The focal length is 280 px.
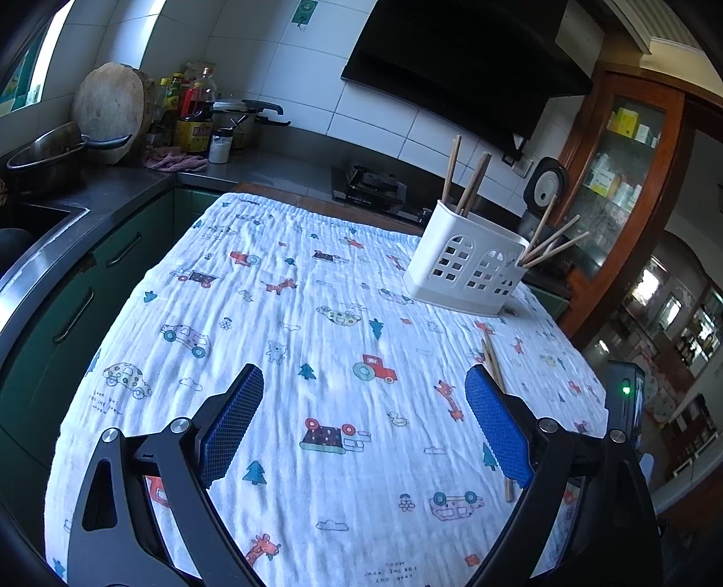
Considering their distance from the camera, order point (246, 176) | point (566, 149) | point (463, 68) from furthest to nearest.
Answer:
point (566, 149) > point (463, 68) > point (246, 176)

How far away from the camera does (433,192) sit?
122.8 cm

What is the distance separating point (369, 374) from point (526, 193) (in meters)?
1.27

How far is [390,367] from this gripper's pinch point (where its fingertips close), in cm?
16.2

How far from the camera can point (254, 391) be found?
10.0 cm

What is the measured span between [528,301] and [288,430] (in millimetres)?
634

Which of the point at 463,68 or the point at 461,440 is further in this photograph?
the point at 463,68

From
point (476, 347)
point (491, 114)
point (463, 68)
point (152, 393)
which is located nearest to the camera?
point (152, 393)

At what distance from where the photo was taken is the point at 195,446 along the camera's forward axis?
0.06m

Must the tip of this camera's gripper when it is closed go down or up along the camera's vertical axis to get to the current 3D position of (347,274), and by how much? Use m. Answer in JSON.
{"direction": "up", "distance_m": 0.061}

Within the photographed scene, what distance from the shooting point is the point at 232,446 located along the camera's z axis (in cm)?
7.5

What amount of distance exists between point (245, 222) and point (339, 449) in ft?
1.27

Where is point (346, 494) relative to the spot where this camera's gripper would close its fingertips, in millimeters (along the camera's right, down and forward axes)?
(-13, 111, 31)

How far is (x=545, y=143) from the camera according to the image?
1113 mm

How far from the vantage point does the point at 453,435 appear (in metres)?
0.23

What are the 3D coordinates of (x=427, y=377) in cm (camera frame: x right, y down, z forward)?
(6.8, 9.4, 29.1)

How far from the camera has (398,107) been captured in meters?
0.99

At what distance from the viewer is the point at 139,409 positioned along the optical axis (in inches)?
5.61

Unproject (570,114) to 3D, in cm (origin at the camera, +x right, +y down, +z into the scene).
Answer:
(116.1, -99.7, 99.8)

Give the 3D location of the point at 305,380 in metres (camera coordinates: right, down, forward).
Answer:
(-0.053, 0.079, 0.236)

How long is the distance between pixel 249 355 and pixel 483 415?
203 mm

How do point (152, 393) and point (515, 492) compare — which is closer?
point (152, 393)

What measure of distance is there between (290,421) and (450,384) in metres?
0.18

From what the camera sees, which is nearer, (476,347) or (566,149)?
(476,347)

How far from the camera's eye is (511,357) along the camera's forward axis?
376 millimetres

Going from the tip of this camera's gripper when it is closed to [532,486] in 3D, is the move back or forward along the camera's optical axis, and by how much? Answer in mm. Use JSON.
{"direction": "back", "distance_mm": 85}

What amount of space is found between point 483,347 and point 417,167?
101.7 centimetres
